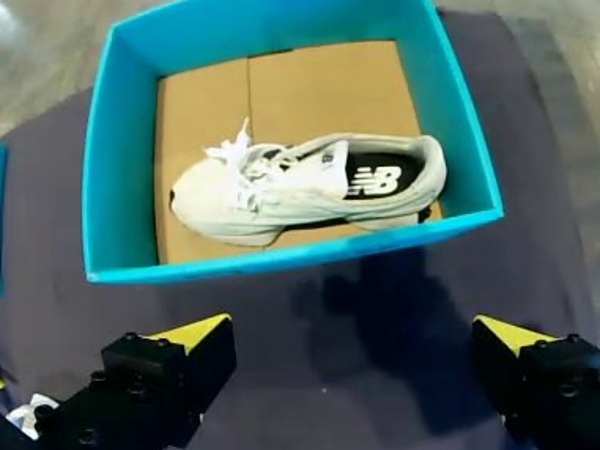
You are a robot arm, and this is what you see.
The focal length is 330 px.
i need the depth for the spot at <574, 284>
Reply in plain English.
It's roughly 0.332 m from the lens.
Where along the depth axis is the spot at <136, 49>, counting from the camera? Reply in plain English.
I'd say 0.357 m.
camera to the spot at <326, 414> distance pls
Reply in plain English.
About 0.353 m from the camera.
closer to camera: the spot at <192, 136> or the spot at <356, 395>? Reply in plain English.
The spot at <356, 395> is closest.
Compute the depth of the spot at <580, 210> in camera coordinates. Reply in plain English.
Maybe 0.345 m.
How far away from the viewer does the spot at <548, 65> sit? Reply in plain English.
I'd estimate 0.380 m.
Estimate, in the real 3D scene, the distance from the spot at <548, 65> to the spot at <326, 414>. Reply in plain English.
0.615 m or so.
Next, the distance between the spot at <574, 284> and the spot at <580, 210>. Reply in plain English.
About 0.108 m, straight-line.
